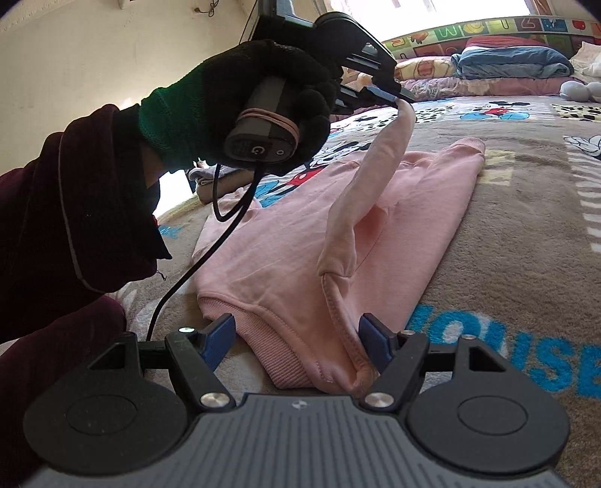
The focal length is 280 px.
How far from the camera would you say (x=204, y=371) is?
0.07 metres

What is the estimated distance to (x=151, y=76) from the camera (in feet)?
4.93

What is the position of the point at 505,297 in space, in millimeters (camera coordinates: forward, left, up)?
(126, -119, -25)

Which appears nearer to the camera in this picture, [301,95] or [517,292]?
[517,292]

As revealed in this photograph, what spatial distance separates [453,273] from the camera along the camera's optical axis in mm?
162

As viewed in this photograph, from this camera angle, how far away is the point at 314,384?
0.14 m

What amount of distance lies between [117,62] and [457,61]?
2.09 metres

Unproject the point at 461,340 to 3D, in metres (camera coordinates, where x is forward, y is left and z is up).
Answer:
(0.079, -0.055, -0.029)

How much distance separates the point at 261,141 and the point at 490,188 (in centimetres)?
22.8

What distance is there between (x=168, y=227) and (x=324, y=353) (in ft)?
1.81

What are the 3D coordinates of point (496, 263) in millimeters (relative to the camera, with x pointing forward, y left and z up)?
(149, -130, -7)

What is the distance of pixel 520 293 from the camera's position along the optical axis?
12.2 centimetres

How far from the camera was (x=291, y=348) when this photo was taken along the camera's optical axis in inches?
6.36

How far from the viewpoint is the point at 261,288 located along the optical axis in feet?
0.74

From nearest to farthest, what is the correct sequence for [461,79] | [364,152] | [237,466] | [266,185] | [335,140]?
[237,466]
[364,152]
[266,185]
[335,140]
[461,79]

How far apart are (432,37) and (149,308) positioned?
5.987 feet

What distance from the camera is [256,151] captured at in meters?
0.16

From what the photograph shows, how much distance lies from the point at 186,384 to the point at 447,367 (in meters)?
0.08

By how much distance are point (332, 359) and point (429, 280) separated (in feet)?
0.26

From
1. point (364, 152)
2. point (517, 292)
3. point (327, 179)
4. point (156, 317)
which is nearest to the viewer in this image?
point (517, 292)

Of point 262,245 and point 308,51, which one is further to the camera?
point 262,245

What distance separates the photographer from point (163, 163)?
0.16m

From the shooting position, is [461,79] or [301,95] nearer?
[301,95]
